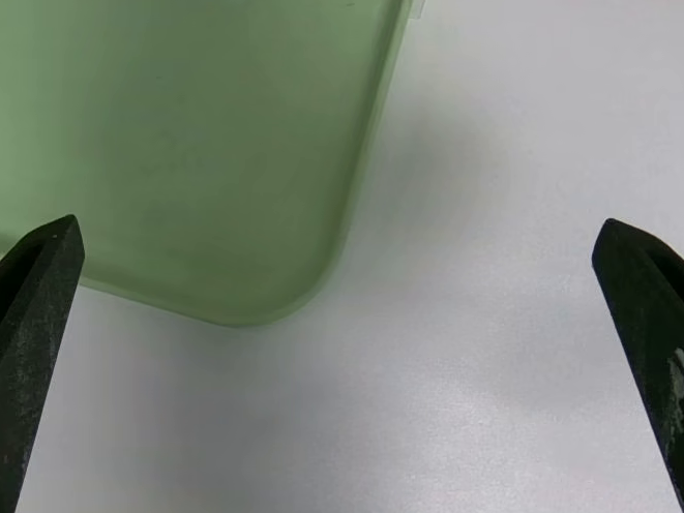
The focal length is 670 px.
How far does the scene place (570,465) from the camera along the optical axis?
228 mm

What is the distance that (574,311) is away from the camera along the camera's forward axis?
22.5cm

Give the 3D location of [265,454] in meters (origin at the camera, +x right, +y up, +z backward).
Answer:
(-0.027, -0.068, -0.228)

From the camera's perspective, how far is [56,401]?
0.745 feet

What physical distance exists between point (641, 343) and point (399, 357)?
127mm

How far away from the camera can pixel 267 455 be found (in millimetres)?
228

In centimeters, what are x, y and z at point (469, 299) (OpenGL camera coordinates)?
(4.1, -1.4, -22.5)

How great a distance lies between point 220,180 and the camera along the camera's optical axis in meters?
0.222

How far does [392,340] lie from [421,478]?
0.157 ft

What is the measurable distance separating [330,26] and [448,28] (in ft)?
0.124

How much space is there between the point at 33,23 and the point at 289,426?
162 millimetres

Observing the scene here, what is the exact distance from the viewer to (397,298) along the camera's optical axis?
0.738 feet

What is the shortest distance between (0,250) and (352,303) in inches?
4.84

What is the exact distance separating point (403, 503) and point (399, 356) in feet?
0.166

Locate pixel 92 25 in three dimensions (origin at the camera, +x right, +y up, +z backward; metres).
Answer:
(-0.084, 0.077, -0.219)

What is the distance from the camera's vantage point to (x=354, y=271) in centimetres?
22.4

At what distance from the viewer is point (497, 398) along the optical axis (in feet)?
0.743

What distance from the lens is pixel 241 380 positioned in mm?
226
